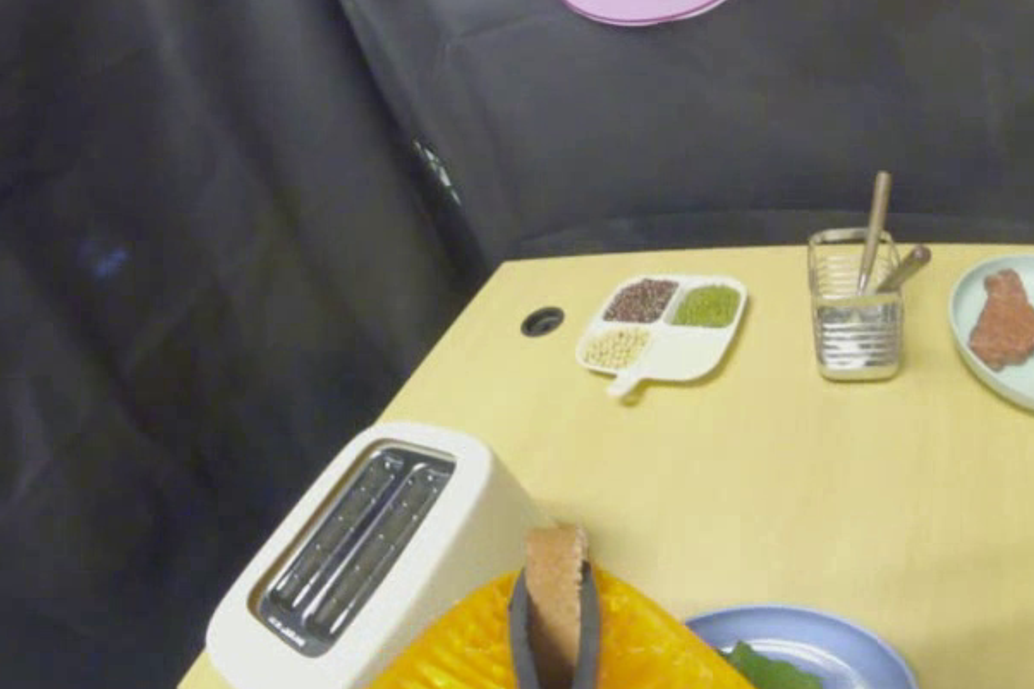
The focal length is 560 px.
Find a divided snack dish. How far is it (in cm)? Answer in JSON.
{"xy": [636, 347], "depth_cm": 54.7}
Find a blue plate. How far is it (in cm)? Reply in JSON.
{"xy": [796, 634], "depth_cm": 27.5}
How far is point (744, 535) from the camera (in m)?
0.369
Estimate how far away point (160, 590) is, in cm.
53.9
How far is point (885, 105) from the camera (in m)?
0.514
